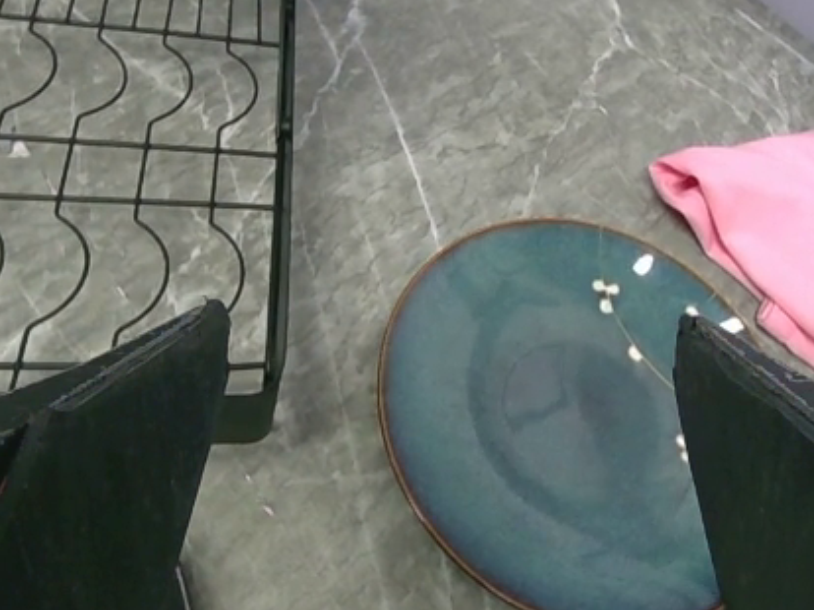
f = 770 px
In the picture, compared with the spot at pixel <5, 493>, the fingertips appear higher.
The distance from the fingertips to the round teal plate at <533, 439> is 24.7 centimetres.
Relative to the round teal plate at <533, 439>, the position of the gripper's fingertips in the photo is higher.
